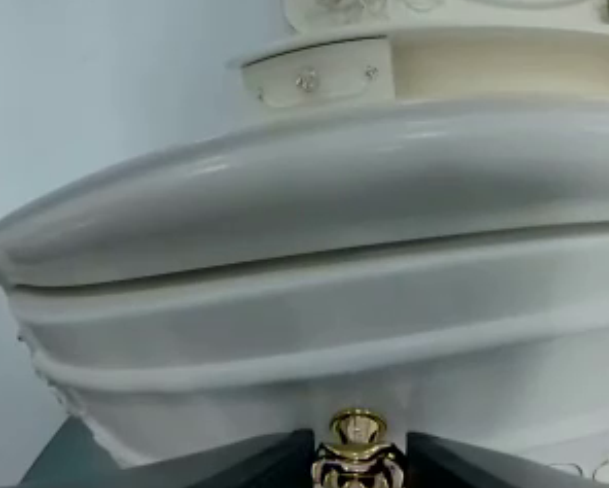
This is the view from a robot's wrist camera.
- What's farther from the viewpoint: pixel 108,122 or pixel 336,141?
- Pixel 108,122.
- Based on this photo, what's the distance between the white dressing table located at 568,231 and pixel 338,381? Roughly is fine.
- 84 mm.
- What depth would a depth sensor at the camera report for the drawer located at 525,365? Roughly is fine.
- 81 mm.
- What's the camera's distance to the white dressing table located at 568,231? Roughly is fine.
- 66 mm.
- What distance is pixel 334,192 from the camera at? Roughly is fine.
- 70 mm.
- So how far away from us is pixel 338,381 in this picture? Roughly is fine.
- 94 mm.
